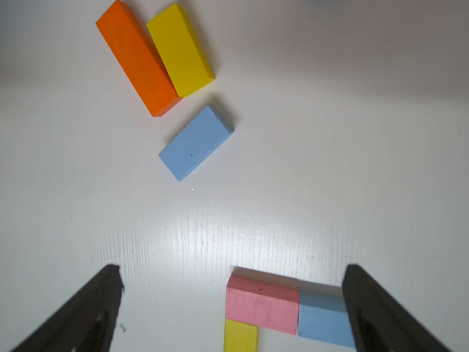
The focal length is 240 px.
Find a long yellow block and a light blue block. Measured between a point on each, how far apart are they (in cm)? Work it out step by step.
Long yellow block: pixel (190, 73), depth: about 19.4 cm
Light blue block: pixel (207, 131), depth: about 19.5 cm
Difference in the image plane: about 4.5 cm
Depth difference = 19.5 - 19.4 = 0.1 cm
Straight-line distance = sqrt(difference in the image plane^2 + depth difference^2) = sqrt(4.5^2 + 0.1^2) = 4.5 cm
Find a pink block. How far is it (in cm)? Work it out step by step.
Pixel: (263, 305)
Edges: (226, 296), (298, 312)
Span in the image = sqrt((298 - 226)^2 + (312 - 296)^2) = 74 px
True span: about 5.8 cm
Depth = focal length * true span / span in the image = 240 * 5.8 / 74 = 18.8 cm
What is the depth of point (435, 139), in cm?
17.1
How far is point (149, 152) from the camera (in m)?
0.221
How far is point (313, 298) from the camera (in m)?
0.194
